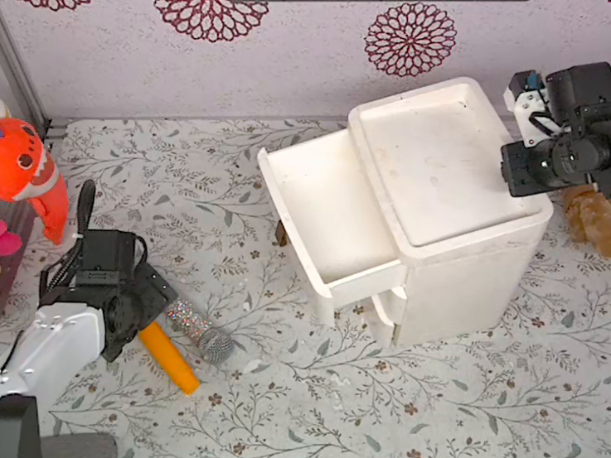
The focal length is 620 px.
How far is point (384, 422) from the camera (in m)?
0.868
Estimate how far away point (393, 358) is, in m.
0.925
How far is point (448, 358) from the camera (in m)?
0.927
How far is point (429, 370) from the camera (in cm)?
91.4
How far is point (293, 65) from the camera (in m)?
1.188
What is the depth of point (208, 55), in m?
1.166
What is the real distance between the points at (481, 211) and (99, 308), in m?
0.479
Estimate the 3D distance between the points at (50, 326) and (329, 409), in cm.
44.4
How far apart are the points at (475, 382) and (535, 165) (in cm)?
36.7
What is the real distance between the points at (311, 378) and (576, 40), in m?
0.782
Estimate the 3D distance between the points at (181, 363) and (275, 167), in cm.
32.1
